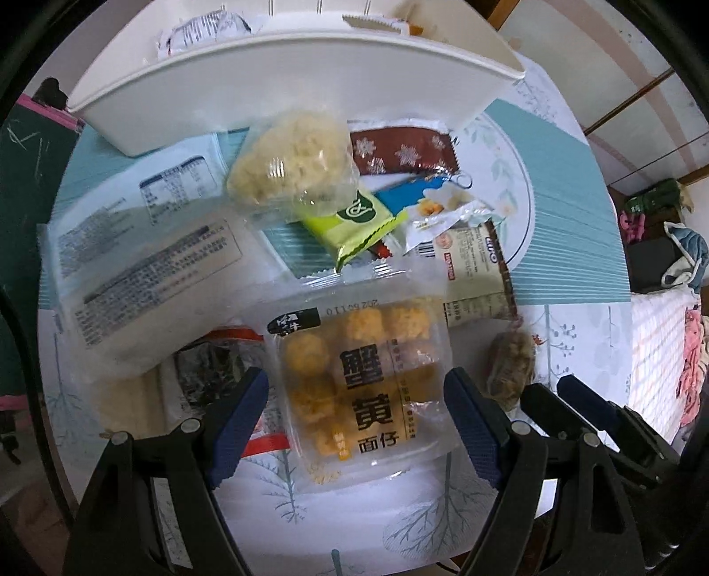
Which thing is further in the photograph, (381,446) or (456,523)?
(456,523)

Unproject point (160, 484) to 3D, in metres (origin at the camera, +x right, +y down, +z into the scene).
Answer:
(-0.140, 0.134, 0.127)

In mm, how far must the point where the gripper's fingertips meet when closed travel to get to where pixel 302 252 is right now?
76

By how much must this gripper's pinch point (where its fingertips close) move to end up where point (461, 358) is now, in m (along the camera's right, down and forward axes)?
(0.071, 0.003, 0.035)

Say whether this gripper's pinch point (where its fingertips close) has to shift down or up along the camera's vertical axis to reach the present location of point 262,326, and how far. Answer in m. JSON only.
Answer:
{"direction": "up", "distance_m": 0.023}

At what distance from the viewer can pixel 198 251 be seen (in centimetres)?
12.4

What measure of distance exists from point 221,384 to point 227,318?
0.119ft

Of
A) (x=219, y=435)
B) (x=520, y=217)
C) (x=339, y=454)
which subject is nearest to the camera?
(x=219, y=435)

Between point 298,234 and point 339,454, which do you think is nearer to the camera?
point 339,454

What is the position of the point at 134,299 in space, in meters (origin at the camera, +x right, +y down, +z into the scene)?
(-0.113, -0.001, 0.108)

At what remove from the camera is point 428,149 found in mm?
160

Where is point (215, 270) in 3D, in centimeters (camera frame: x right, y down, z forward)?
(-7.0, -1.5, 12.6)

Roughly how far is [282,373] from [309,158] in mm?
103

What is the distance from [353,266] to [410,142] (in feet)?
0.335

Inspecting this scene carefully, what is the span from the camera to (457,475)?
15.9 centimetres

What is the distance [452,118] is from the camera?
16.6 centimetres

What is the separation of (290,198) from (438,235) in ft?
0.273

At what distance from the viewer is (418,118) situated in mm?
164

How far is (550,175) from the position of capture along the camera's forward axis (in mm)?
205

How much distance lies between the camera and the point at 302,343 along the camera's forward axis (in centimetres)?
11.3

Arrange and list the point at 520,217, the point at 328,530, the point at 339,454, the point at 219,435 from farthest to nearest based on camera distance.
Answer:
the point at 520,217, the point at 328,530, the point at 339,454, the point at 219,435

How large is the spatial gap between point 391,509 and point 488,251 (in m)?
0.187

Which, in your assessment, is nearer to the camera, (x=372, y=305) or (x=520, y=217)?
(x=372, y=305)

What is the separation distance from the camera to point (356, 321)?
11.5 cm

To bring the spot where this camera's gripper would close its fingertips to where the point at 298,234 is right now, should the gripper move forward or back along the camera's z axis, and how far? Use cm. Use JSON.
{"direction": "forward", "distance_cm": 2.9}

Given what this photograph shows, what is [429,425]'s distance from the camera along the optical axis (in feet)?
0.385

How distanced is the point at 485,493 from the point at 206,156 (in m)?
0.314
